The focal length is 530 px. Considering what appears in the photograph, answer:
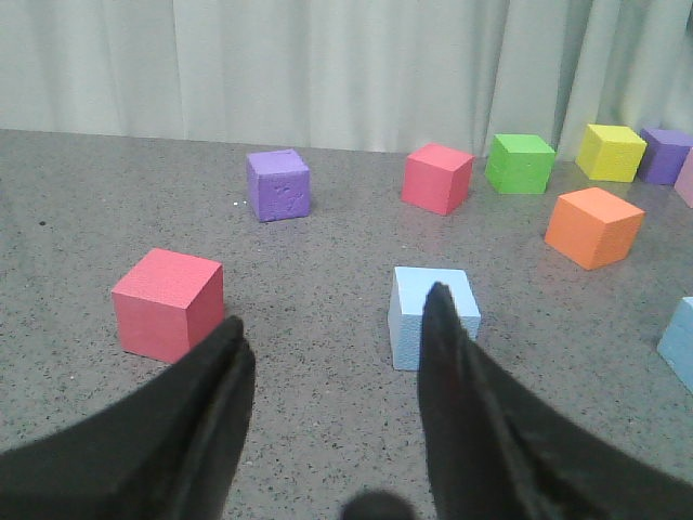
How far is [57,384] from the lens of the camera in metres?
0.393

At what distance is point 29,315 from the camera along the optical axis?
0.452 meters

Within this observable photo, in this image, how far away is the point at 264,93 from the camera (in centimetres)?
75.2

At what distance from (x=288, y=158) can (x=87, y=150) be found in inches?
12.60

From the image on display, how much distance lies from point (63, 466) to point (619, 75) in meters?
0.843

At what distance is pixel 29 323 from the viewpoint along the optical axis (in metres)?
0.444

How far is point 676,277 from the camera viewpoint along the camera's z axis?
55.9cm

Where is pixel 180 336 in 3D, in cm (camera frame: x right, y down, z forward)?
(-12.4, 7.5, 39.6)

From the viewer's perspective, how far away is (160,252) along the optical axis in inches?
17.08

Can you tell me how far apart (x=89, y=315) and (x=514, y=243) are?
43.6 cm

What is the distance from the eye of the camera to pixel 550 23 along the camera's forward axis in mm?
692

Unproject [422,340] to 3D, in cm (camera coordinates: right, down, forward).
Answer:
(1.7, 2.4, 12.3)

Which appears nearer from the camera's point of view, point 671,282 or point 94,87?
point 671,282

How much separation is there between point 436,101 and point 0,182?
0.570 m

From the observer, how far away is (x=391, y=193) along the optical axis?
2.236 ft

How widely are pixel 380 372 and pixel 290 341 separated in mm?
79

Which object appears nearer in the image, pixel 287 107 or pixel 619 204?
pixel 619 204

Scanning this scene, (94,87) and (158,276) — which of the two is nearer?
(158,276)

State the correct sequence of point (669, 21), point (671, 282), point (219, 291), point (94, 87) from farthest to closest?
point (94, 87)
point (669, 21)
point (671, 282)
point (219, 291)

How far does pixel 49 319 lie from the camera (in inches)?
17.75

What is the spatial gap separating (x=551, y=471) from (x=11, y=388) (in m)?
0.426

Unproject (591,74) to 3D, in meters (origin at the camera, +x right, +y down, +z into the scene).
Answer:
(0.334, -0.221, 0.731)

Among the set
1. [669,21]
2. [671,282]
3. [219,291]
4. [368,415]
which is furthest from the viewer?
[669,21]
